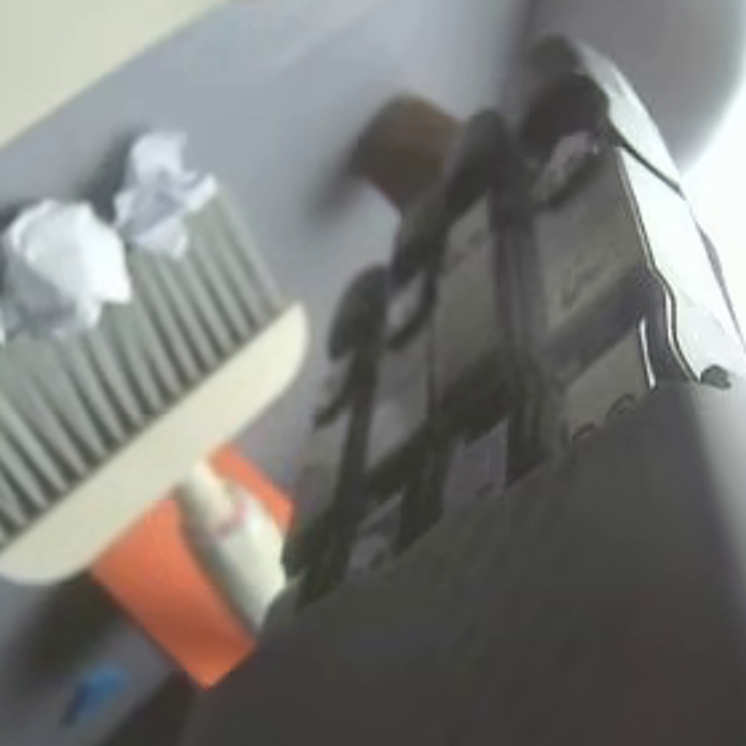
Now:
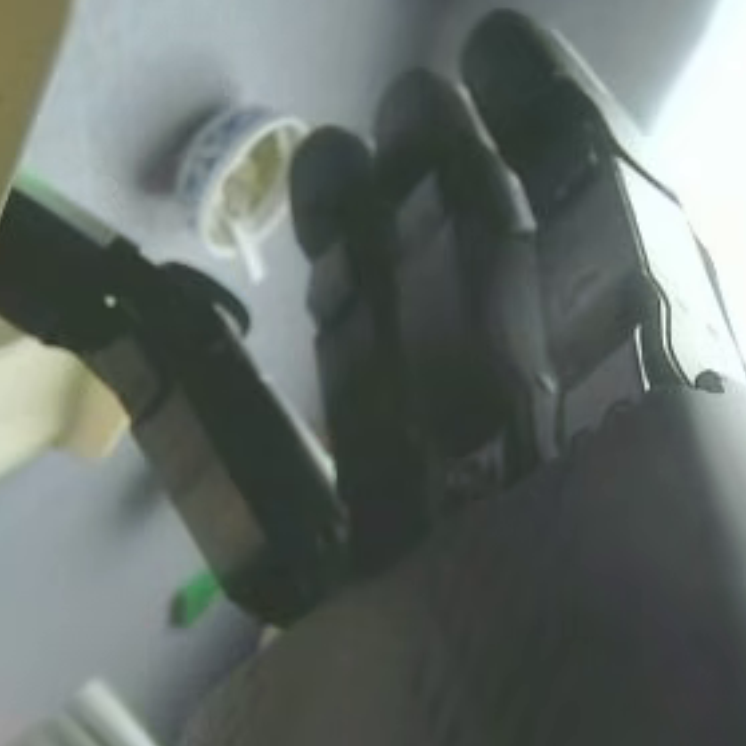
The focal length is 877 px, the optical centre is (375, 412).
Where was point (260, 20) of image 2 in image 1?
out of view
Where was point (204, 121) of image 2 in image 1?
out of view
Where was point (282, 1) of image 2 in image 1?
out of view
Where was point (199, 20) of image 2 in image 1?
out of view
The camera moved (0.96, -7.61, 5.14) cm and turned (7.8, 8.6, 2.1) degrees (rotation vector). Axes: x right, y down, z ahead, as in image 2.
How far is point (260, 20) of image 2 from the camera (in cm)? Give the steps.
Same point in image 1: out of view, so can't triangulate
Depth by eye ≈ 23.5 cm
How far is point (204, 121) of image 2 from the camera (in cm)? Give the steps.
Same point in image 1: out of view, so can't triangulate
Depth by eye ≈ 24.4 cm
